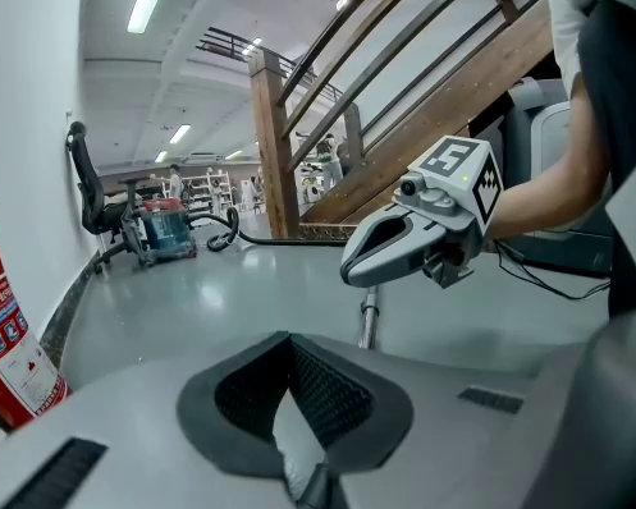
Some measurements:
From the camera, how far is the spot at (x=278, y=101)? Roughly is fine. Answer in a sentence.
The spot at (x=278, y=101) has a depth from the camera of 100 cm.
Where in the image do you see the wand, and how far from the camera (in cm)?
(x=366, y=325), 46 cm
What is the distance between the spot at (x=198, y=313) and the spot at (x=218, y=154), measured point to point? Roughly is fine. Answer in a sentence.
Going straight from the spot at (x=198, y=313) to the spot at (x=218, y=154) covers 571 cm.
